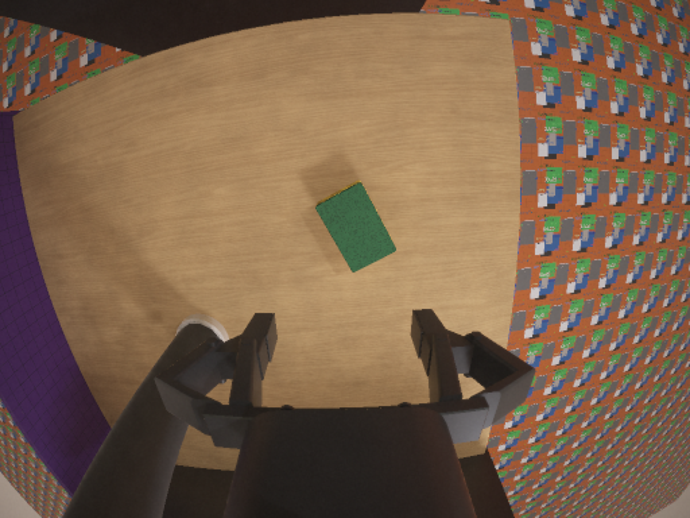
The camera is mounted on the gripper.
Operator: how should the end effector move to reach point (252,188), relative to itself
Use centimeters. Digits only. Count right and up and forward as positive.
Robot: [-12.1, 1.6, 32.6]
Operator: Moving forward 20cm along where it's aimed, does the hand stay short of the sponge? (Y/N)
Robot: Y
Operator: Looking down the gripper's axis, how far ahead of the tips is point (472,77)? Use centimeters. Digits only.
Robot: 32.6
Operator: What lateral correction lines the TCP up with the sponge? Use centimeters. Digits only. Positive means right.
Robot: 2.0
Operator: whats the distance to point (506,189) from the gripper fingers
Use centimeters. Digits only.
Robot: 40.1
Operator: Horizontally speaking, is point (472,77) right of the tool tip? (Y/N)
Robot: Y
